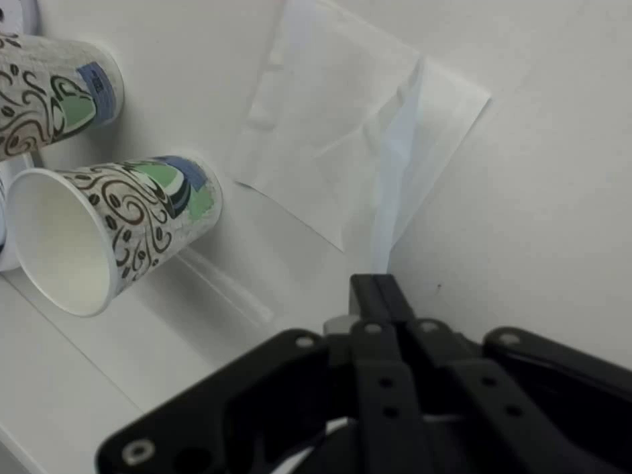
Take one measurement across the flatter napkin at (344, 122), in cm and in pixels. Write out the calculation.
Actual size ≈ 12.4 cm
Edges: (291, 212), (395, 38)
Size in the image = √((395 - 291)² + (212 - 38)²) = 203 px
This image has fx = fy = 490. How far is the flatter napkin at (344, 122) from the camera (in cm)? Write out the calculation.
Depth = focal length × actual size / size in the image = 490 × 12.4 / 203 = 29.9 cm
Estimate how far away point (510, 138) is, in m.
0.248
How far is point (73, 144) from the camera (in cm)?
41.9
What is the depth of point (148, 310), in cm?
45.1
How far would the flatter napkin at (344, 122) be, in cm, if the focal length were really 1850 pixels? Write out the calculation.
Depth = focal length × actual size / size in the image = 1850 × 12.4 / 203 = 113.0 cm
